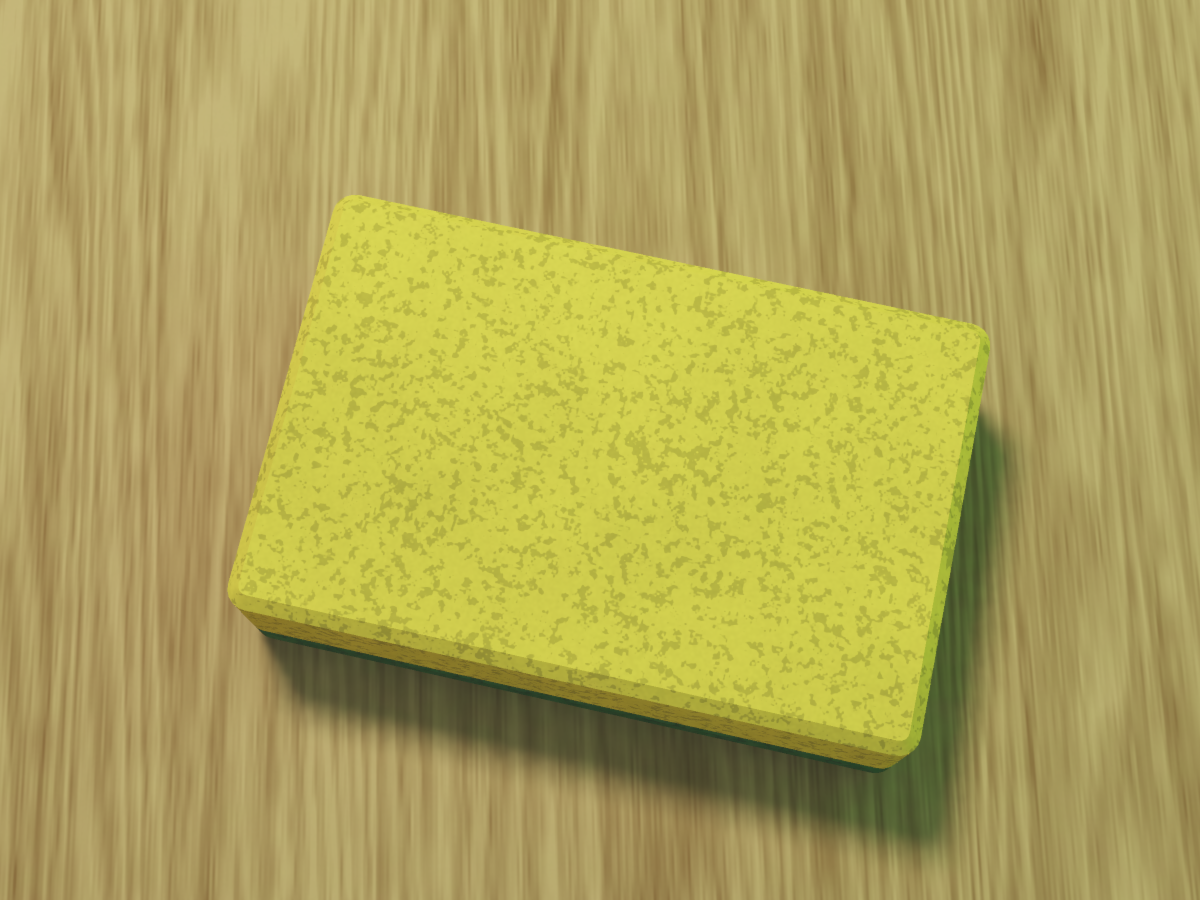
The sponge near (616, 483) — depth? 29.3 cm
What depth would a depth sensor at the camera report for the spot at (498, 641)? 28.6 cm
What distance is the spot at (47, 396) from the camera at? 32.5 cm
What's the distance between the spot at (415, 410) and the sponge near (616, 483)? 3.3 cm
